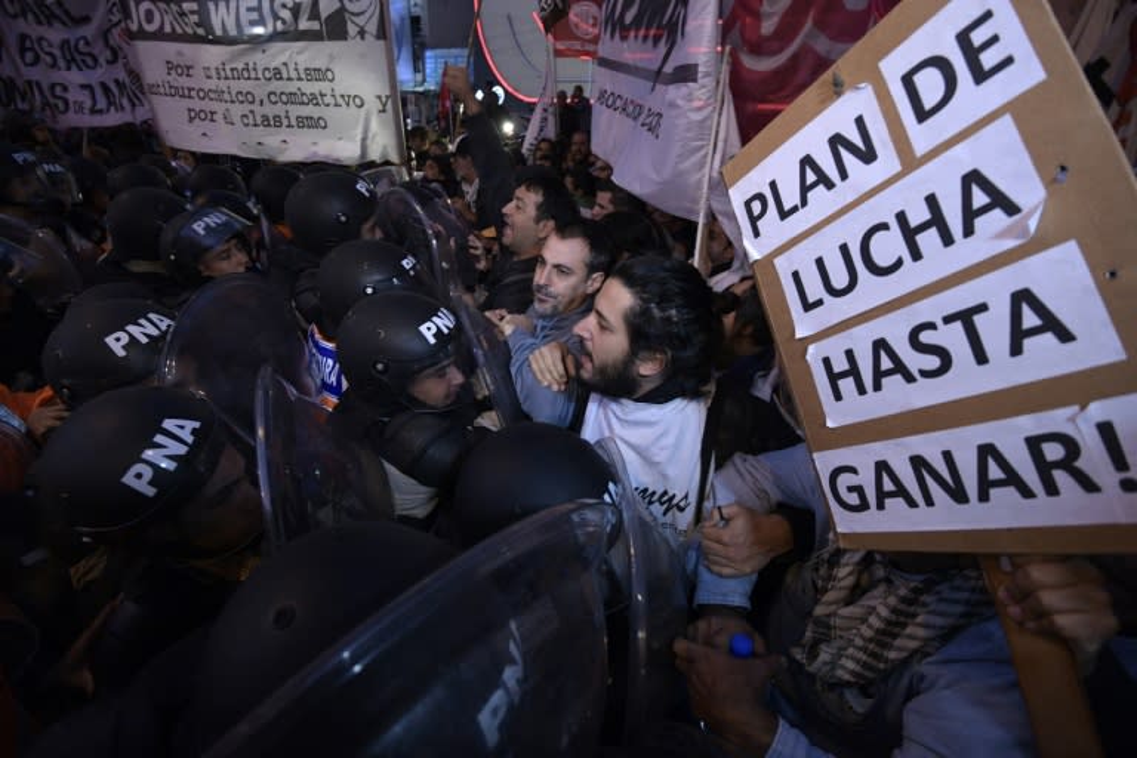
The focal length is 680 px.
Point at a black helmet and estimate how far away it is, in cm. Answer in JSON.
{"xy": [302, 613], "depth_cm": 68.8}
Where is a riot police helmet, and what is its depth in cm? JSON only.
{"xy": [129, 459], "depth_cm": 96.8}
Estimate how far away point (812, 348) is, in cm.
78.1
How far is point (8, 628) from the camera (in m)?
0.875
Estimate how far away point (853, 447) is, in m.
0.758
